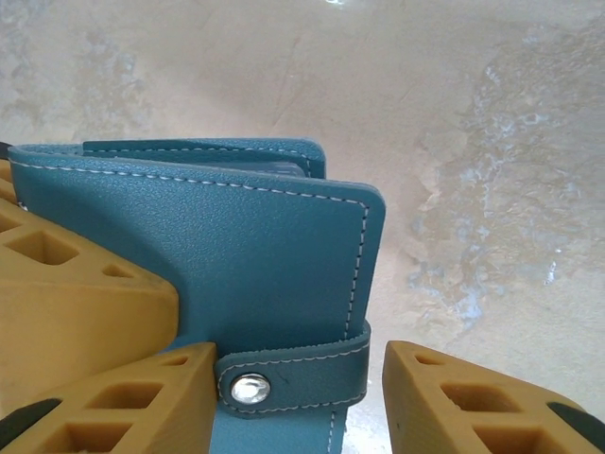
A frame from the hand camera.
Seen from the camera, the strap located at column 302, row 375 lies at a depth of 8.5 cm.
